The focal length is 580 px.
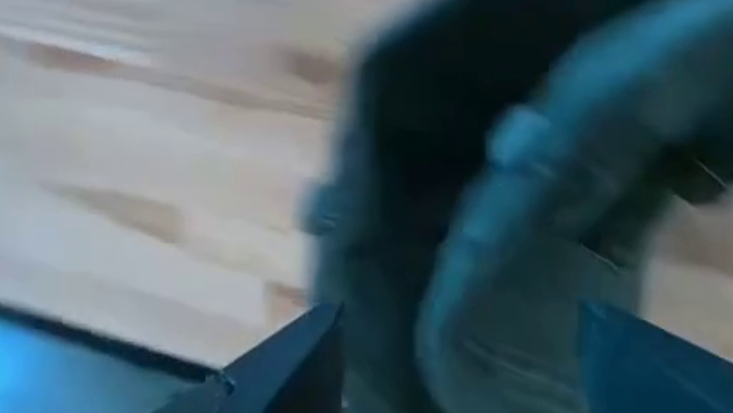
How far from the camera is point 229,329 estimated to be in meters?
0.453

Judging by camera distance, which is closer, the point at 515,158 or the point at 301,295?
the point at 515,158

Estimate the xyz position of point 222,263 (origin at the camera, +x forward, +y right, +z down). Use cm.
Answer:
(43.3, -10.4, 4.2)

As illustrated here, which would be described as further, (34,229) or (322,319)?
(34,229)

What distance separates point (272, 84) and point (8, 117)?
217 mm

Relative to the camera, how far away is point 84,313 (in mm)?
492

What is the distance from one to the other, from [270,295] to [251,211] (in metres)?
0.066

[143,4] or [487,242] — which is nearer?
[487,242]

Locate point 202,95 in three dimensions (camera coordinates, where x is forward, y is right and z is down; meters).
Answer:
(0.390, -0.106, -0.072)

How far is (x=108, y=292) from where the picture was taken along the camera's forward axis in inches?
18.78

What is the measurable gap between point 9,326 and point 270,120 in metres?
0.332

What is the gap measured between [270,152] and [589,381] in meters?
0.317

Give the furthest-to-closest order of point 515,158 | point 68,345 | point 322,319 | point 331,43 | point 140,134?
point 68,345 → point 140,134 → point 331,43 → point 515,158 → point 322,319

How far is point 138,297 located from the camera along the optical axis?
0.468 meters

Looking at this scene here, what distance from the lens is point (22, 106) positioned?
438 millimetres

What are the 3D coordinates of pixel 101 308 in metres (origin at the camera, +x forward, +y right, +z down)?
(0.485, -0.215, 0.083)

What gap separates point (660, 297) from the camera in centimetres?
33.9

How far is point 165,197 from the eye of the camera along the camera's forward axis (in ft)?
1.401

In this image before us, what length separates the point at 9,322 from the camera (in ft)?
1.723

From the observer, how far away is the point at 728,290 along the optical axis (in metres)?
0.325

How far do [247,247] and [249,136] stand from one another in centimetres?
8.2

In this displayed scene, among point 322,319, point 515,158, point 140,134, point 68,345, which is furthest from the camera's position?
point 68,345
